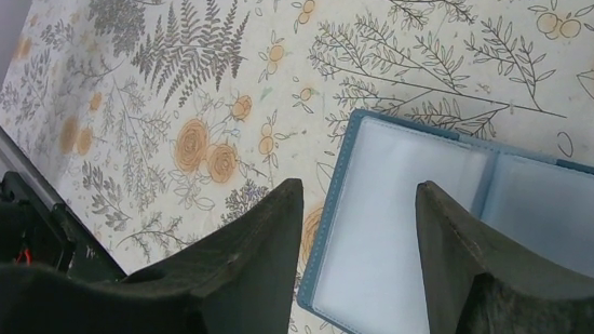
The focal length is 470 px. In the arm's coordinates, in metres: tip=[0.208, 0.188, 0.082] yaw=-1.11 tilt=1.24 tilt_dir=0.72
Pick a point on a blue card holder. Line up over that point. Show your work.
Blue card holder: at (498, 177)
Spot straight below the gripper: (462, 212)
Offset right in the image ~ 0.022 m
Offset up in the image ~ 0.011 m
Image right, in the arm's axes = (cos(yaw), sin(yaw)) = (cos(-1.11), sin(-1.11)) = (0.445, -0.896)
Image up, in the arm's axes = (-sin(yaw), cos(yaw)) = (0.896, 0.445)
Move = offset right * image right + offset up * image up = 0.022 * (0.445, -0.896) + 0.011 * (0.896, 0.445) = (0.020, -0.015) m
New position = tip + move = (0.208, 0.188) + (0.020, -0.015) = (0.228, 0.173) m
Distance to move = sqrt(0.020**2 + (-0.015)**2) = 0.025 m
Lined up before the move (within 0.02 m)? 0.025 >= 0.02, so no
